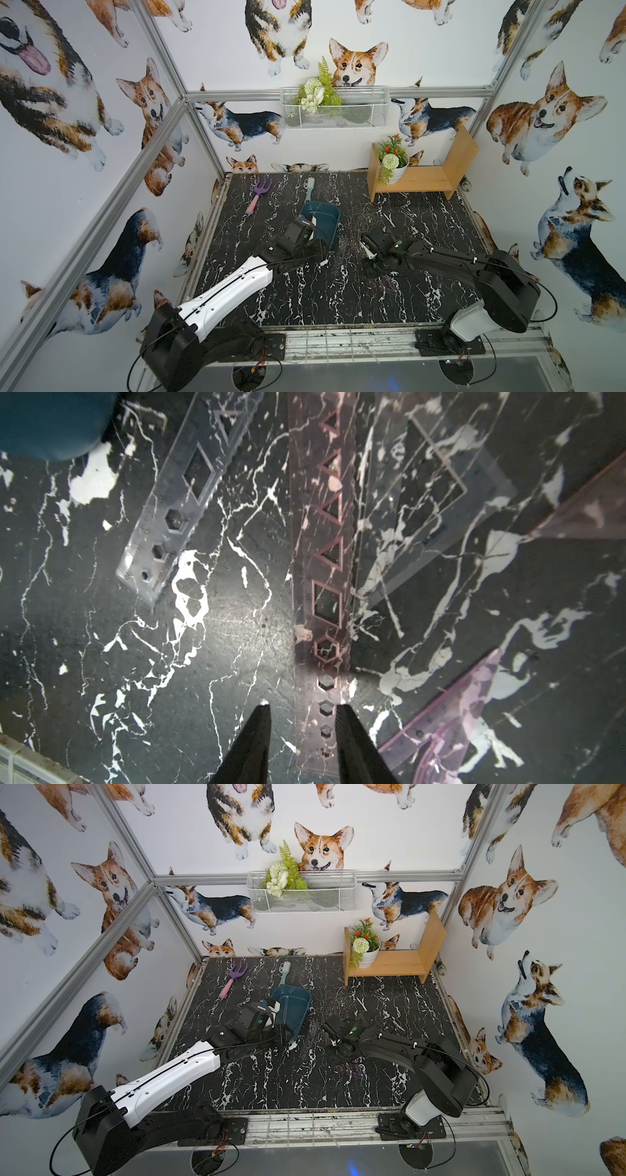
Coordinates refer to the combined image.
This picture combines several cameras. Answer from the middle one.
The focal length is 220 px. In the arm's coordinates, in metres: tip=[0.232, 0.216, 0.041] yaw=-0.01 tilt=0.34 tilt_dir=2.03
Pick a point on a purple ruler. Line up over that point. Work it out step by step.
Purple ruler: at (451, 725)
Going straight down, the gripper lands at: (322, 674)
Gap right in the picture ≈ 0.071 m
Gap up in the picture ≈ -0.021 m
Picture right, in the arm's axes = (cos(yaw), sin(yaw)) = (cos(-0.01), sin(-0.01)) = (1.000, -0.010)
Picture up, in the arm's axes = (-sin(yaw), cos(yaw)) = (0.010, 1.000)
Move = gap right * picture right + gap up * picture up = 0.071 * (1.000, -0.010) + (-0.021) * (0.010, 1.000) = (0.071, -0.022) m
Target = tip + move = (0.232, 0.216) + (0.071, -0.022) = (0.303, 0.194) m
Distance to move = sqrt(0.071^2 + (-0.022)^2) = 0.074 m
Lined up already (within 0.02 m)? 0.074 >= 0.02, so no
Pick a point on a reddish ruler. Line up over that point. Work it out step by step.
Reddish ruler: at (322, 562)
Going straight down, the gripper lands at: (322, 674)
Gap right in the picture ≈ -0.001 m
Gap up in the picture ≈ 0.061 m
Picture right, in the arm's axes = (cos(yaw), sin(yaw)) = (cos(-0.01), sin(-0.01)) = (1.000, -0.010)
Picture up, in the arm's axes = (-sin(yaw), cos(yaw)) = (0.010, 1.000)
Move = gap right * picture right + gap up * picture up = -0.001 * (1.000, -0.010) + 0.061 * (0.010, 1.000) = (0.000, 0.061) m
Target = tip + move = (0.232, 0.216) + (0.000, 0.061) = (0.232, 0.277) m
Distance to move = sqrt(0.000^2 + 0.061^2) = 0.061 m
Lined up already (within 0.02 m)? 0.061 >= 0.02, so no
